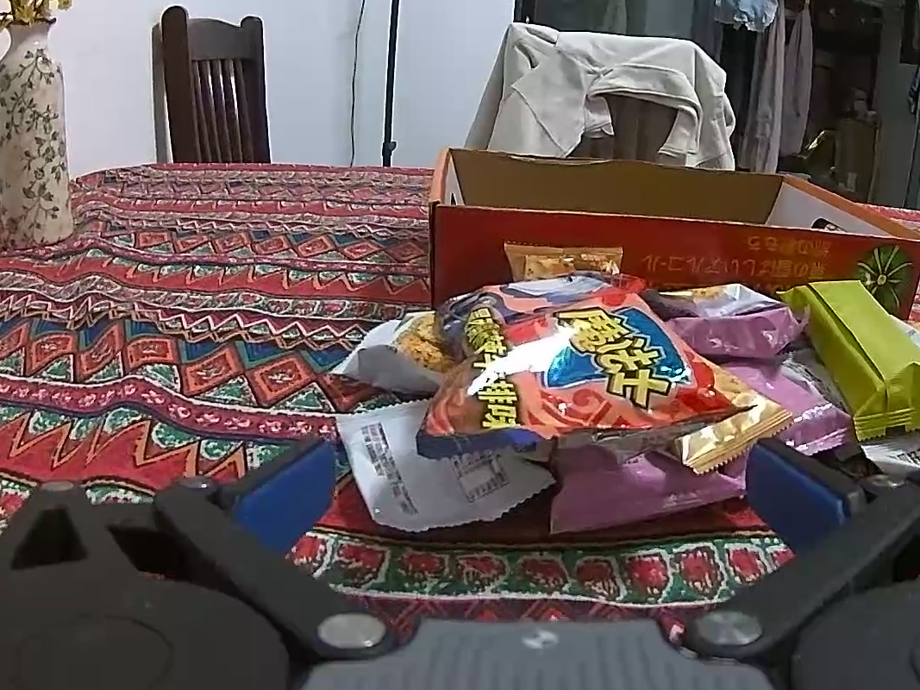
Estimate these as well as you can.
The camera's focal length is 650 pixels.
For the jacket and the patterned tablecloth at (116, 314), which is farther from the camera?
the jacket

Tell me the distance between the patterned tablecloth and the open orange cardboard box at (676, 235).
32.3 cm

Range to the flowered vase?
39.5 cm

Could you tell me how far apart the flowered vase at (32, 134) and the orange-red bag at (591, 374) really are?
49.7 cm

